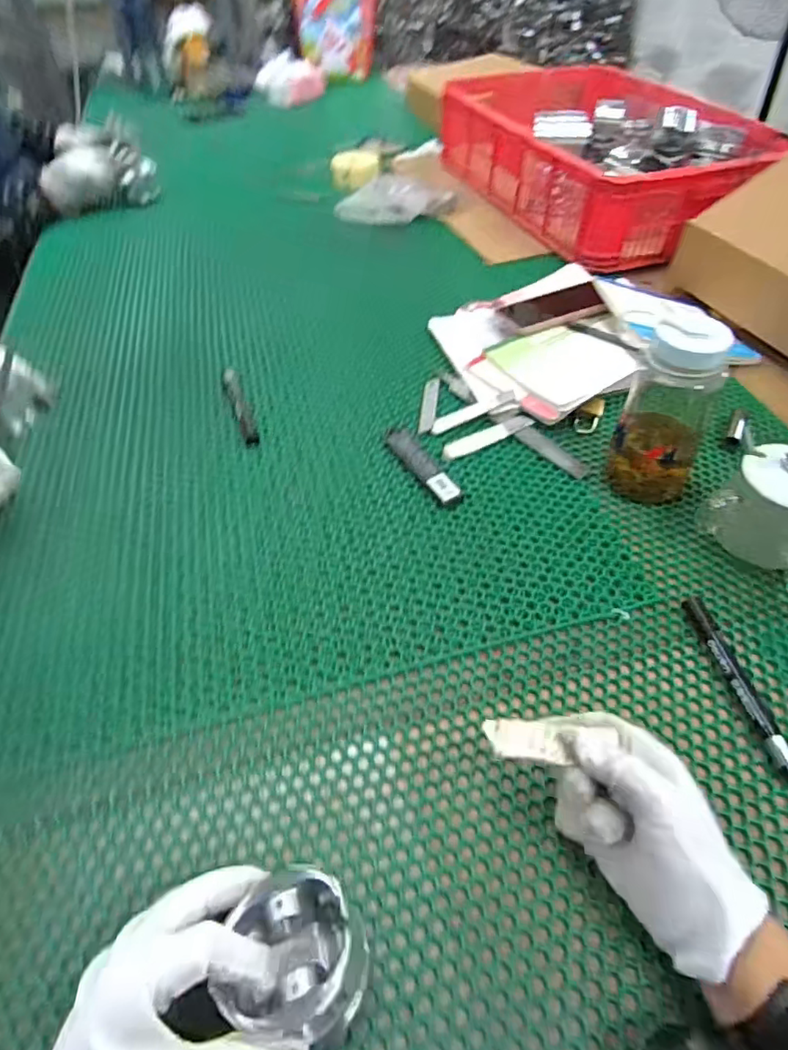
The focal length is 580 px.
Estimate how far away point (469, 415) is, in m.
0.664
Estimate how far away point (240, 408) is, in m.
0.675
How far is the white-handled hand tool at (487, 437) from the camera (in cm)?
64.4
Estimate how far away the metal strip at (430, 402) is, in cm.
68.8
